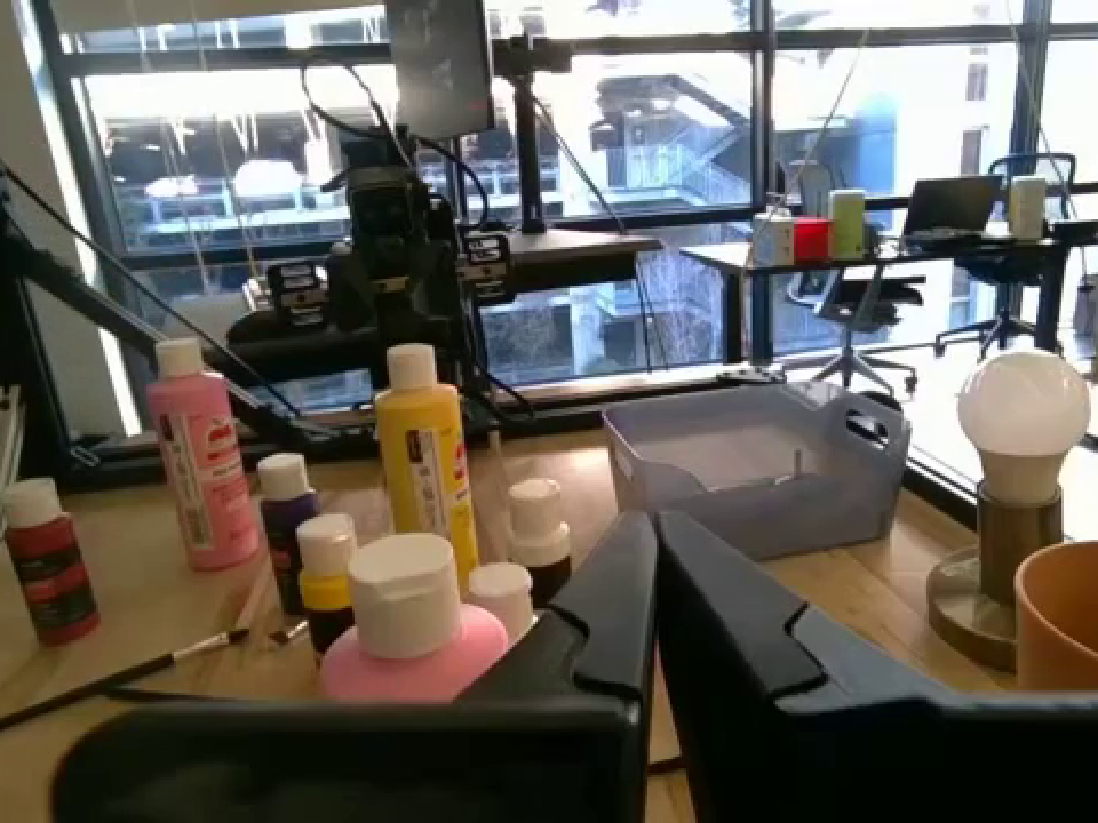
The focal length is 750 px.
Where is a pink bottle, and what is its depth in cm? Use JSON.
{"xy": [200, 456], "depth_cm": 51.6}
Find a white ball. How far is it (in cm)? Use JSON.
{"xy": [1023, 396], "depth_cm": 35.6}
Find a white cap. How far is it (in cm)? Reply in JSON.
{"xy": [403, 568], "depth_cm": 18.5}
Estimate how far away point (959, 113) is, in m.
3.625
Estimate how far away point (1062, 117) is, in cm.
376.8
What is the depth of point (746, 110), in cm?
350.5
